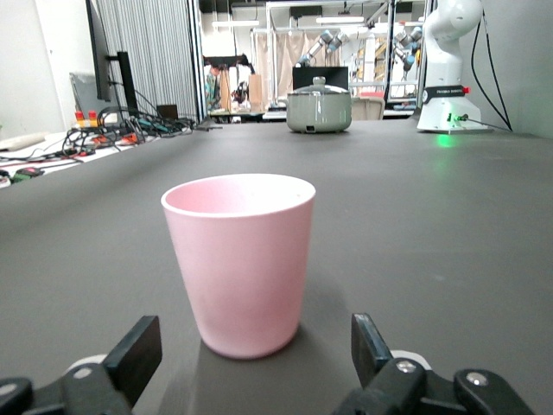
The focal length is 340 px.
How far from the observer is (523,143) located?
0.825 metres

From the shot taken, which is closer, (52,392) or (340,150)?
(52,392)

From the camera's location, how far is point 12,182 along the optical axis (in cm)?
60.0

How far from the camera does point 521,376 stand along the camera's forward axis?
6.00 inches

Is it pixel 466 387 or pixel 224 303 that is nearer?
pixel 466 387

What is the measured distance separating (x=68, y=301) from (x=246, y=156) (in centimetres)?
57.2

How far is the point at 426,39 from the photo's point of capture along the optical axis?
3.636 feet

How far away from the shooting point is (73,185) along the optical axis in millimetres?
548

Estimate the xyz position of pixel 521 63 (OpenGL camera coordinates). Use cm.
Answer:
(71.3, 43.4, -97.8)

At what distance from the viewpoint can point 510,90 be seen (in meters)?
1.030

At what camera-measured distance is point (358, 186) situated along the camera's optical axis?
486 millimetres

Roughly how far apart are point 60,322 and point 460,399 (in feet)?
0.700

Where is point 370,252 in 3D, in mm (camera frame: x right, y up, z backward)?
(76, -35, -279)

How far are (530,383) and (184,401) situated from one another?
15.4 centimetres

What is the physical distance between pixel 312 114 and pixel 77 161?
0.749 metres

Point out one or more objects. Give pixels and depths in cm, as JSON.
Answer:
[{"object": "pink cup", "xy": [239, 260], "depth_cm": 14.4}]

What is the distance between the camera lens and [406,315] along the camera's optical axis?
0.198 metres

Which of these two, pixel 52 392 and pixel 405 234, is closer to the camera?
pixel 52 392
